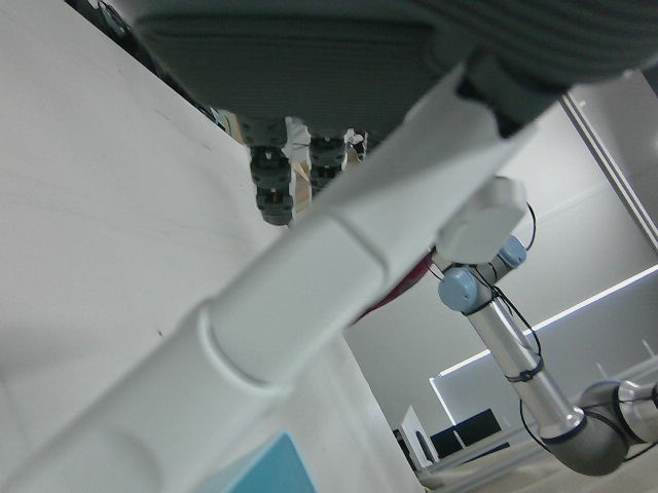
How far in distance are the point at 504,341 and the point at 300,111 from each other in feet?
2.826

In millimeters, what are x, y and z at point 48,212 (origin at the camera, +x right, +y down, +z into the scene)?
(-258, -30, 434)

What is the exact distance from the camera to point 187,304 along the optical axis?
57.5cm

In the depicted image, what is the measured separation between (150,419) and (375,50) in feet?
0.307

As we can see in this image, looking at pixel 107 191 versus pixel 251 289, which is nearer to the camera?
pixel 251 289

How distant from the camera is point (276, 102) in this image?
98 mm

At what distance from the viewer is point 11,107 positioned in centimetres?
46.6

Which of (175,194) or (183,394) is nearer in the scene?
(183,394)

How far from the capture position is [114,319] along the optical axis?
438 millimetres

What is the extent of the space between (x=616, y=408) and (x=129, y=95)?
101.0 centimetres

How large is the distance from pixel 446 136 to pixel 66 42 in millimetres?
737

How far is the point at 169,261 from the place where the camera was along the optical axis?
1.942 ft

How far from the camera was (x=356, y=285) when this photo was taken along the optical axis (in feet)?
0.311

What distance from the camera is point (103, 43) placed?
79.4cm

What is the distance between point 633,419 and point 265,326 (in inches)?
38.22

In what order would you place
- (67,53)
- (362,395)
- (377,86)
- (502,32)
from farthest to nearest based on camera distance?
(362,395), (67,53), (377,86), (502,32)

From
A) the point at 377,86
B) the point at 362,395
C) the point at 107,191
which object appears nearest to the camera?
the point at 377,86

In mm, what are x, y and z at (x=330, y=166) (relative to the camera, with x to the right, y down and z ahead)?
(0, -33, 200)

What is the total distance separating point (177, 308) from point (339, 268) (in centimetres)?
49.5

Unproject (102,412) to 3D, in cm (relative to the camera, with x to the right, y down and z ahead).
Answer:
(-5.4, 4.0, 11.3)

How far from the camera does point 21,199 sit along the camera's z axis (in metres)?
0.409

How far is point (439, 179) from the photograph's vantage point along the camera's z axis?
90 millimetres

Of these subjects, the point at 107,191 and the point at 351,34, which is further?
the point at 107,191
